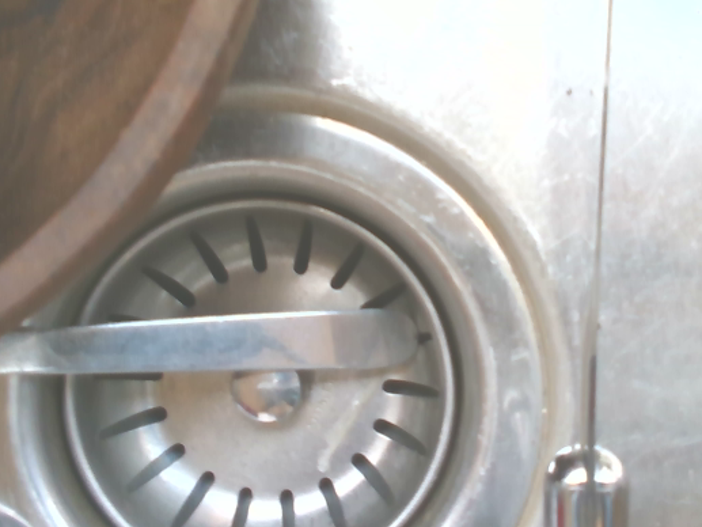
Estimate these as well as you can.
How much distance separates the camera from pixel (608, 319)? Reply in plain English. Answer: It's roughly 6 inches from the lens.
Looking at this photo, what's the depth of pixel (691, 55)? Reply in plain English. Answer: 6 inches, roughly.
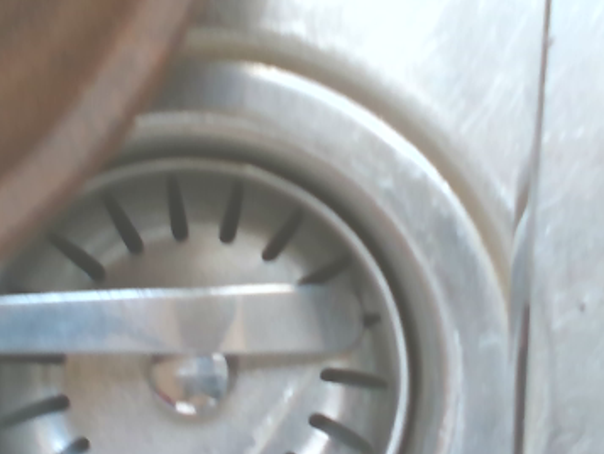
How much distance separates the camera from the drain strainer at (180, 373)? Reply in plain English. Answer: It's roughly 7 inches from the lens.
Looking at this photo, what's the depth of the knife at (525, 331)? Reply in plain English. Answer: 7 inches, roughly.
